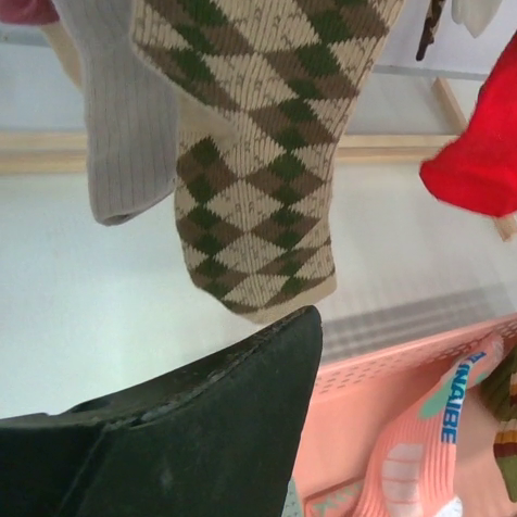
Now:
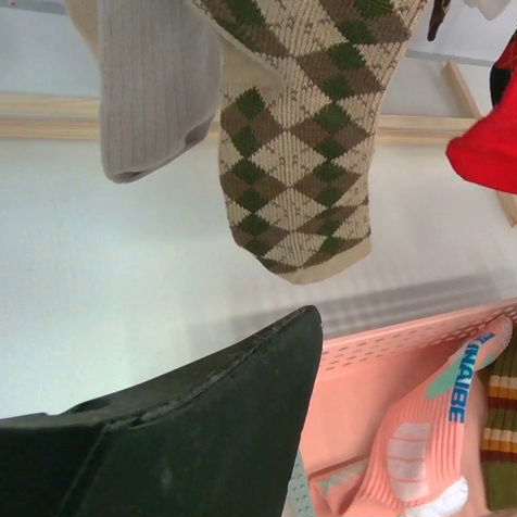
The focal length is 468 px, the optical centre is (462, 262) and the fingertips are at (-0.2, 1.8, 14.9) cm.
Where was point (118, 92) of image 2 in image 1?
[104, 144]
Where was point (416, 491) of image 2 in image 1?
[410, 512]
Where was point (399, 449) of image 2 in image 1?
[393, 470]
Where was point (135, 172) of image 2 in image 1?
[124, 214]
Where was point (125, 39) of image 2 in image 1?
[109, 96]
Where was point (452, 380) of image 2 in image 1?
[444, 401]
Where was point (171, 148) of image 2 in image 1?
[158, 190]
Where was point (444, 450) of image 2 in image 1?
[437, 471]
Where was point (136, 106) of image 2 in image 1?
[122, 156]
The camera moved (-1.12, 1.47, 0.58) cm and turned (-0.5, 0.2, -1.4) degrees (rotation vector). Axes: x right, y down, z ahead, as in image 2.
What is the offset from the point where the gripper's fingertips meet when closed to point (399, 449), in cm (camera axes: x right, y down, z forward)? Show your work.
In image 1: (393, 470)
Lens distortion: small, but the point shifts too little to triangulate reliably
Depth: about 36.9 cm
Right of the camera = (x - centre x) * depth / focal length = (399 - 462) * 36.9 / 468 = -5.0 cm
Down from the camera = (y - centre y) * depth / focal length = (449 - 262) * 36.9 / 468 = 14.7 cm
From the fingertips = (right, down, depth) - fingertips = (-5.0, 14.7, 36.9) - (-0.2, 1.8, 14.9) = (-4.8, 12.9, 22.0) cm
Between the fingers? no
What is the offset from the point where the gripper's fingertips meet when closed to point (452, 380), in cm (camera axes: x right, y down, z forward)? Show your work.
In image 1: (444, 401)
Lens distortion: small
With the camera's turn undone = (444, 401) rotated by (0.5, -0.2, 1.4) degrees = (439, 396)
Disparity in y = 396 - 380 = 16 px
Pixels from centre = 396 - 262 = 134 px
Depth = (focal length * move down - pixels from centre * move ahead) / disparity = (468 * 1.47 - 134 * 0.58) / 16 = (687.96 - 77.72) / 16 = 610.24 / 16 = 38.1 cm
Right of the camera = (x - centre x) * depth / focal length = (452 - 462) * 38.1 / 468 = -0.8 cm
Down from the camera = (y - centre y) * depth / focal length = (380 - 262) * 38.1 / 468 = 9.6 cm
From the fingertips = (right, down, depth) - fingertips = (-0.8, 9.6, 38.1) - (-0.2, 1.8, 14.9) = (-0.6, 7.8, 23.2) cm
Between the fingers? no
